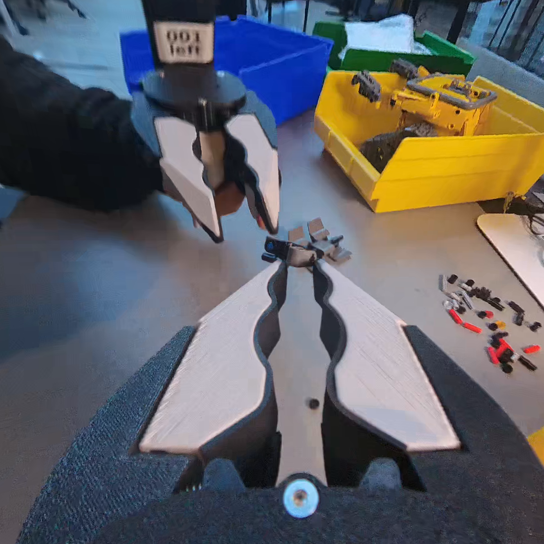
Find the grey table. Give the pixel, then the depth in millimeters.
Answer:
(91,305), 287 millimeters

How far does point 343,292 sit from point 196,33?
0.756 ft

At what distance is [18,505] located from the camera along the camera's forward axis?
7.31 inches

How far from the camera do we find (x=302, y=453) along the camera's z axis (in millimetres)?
204

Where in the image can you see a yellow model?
(437, 114)

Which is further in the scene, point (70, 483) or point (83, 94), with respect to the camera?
point (83, 94)

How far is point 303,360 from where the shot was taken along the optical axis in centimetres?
25.4

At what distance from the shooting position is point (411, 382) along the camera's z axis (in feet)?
0.234

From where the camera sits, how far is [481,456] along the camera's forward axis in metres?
0.055

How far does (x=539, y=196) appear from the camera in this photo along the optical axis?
1.508 feet

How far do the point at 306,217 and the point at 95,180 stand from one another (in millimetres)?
235

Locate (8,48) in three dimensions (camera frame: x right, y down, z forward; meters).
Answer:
(-0.248, -0.211, 0.351)

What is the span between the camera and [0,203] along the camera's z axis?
0.395 meters

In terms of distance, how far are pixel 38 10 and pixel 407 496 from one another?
4954mm

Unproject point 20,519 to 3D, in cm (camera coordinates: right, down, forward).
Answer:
(-13.7, 13.8, 18.1)

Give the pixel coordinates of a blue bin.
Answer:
[274,57]

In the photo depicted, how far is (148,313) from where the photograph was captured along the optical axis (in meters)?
0.283

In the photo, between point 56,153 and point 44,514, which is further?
point 56,153

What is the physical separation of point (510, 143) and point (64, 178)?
509 millimetres
